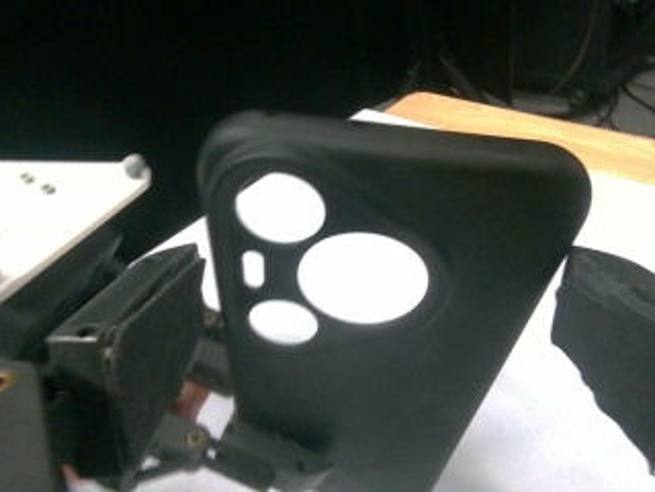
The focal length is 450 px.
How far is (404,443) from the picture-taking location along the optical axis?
0.495 feet

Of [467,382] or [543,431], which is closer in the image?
[467,382]

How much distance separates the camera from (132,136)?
96.3 cm

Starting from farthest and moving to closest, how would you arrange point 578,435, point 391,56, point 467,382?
point 391,56
point 578,435
point 467,382

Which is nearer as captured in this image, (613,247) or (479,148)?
(479,148)

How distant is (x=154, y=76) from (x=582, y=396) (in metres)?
0.980

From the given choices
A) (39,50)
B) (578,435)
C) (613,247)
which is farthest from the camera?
(39,50)

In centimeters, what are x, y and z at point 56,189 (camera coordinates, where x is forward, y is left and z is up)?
(12.7, 7.7, 1.6)

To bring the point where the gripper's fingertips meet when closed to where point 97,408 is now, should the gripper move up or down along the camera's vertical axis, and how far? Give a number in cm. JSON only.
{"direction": "down", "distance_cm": 1.8}

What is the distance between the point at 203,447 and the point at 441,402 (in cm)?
8.3

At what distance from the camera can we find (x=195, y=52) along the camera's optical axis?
1.001 m

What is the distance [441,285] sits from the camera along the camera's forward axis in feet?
0.296

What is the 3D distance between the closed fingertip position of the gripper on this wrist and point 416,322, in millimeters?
21

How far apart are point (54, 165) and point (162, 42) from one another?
950mm

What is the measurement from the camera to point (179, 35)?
0.964 metres

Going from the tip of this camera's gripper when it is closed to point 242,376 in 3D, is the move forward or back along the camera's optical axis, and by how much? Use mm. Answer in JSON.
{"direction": "forward", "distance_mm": 27}

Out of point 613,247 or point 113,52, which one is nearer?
point 613,247

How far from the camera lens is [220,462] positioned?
6.12 inches

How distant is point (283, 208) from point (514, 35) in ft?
5.253

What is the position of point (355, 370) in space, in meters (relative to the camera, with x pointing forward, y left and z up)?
(0.122, -0.008, -0.034)

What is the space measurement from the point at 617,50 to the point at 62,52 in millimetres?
1614

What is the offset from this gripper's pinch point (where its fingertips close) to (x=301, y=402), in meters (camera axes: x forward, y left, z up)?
(0.030, 0.018, -0.044)

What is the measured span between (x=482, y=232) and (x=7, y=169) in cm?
13.1

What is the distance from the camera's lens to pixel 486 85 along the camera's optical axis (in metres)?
1.468

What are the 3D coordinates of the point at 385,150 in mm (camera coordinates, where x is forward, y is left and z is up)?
(77, -10, 17)

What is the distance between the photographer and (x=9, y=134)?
819 millimetres

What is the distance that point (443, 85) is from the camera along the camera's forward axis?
59.67 inches
